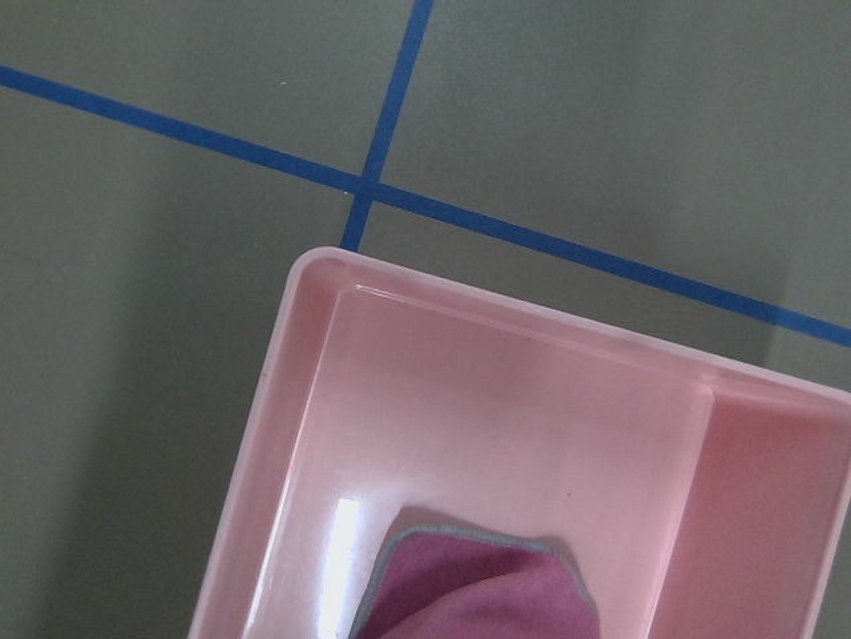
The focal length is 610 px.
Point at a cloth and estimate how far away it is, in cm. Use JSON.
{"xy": [454, 582], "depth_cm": 33.6}
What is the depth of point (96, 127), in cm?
32.7
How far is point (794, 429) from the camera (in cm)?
28.6
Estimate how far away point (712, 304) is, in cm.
34.6
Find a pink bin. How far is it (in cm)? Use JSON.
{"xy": [686, 473], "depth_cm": 34.5}
